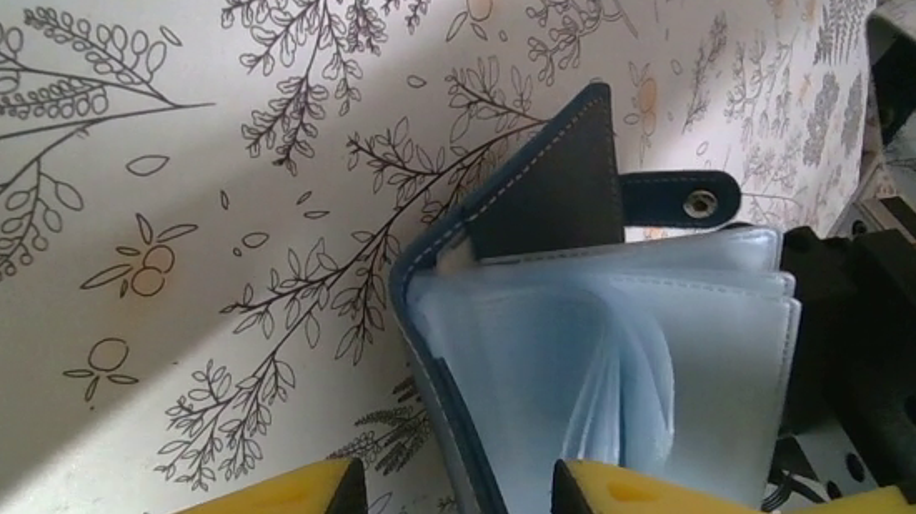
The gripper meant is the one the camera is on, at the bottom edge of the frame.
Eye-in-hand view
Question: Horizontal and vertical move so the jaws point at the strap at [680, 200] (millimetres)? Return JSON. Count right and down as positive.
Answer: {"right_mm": 59, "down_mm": -10}

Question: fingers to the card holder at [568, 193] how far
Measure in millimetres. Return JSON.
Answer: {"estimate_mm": 75}

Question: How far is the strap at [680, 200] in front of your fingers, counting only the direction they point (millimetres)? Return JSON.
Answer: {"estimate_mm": 90}

